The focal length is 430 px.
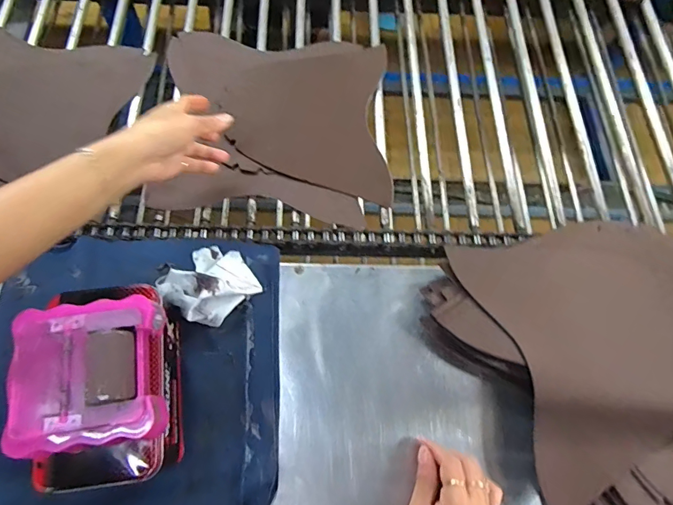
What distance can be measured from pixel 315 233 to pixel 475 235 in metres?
0.203

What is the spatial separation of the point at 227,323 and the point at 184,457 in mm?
136

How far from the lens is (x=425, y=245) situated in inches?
21.57

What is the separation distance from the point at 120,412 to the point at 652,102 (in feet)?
2.609

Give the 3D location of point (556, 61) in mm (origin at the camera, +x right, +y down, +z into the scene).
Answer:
(334, -293, 686)

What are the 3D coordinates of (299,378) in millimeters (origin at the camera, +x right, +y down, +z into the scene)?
(-41, 134, 450)

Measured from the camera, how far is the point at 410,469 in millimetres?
432

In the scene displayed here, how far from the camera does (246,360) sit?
1.465 feet

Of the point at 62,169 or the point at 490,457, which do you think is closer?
the point at 62,169

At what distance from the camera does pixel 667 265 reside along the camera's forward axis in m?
0.487

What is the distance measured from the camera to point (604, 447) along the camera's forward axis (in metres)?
0.425

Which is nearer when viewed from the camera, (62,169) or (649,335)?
(62,169)

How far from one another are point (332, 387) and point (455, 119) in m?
0.413

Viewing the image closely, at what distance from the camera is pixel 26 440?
28.4cm

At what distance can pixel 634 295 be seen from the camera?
0.480 metres

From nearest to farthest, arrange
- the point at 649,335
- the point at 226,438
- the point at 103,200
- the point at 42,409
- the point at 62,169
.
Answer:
the point at 42,409 → the point at 62,169 → the point at 103,200 → the point at 226,438 → the point at 649,335

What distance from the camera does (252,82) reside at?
60.4cm

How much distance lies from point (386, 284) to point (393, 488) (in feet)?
0.685

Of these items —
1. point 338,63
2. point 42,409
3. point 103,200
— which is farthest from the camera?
point 338,63

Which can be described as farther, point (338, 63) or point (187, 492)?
point (338, 63)

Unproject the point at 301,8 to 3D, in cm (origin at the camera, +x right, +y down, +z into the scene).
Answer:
(-5.8, -38.8, 67.5)

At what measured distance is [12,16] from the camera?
2.088ft

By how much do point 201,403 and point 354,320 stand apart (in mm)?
185
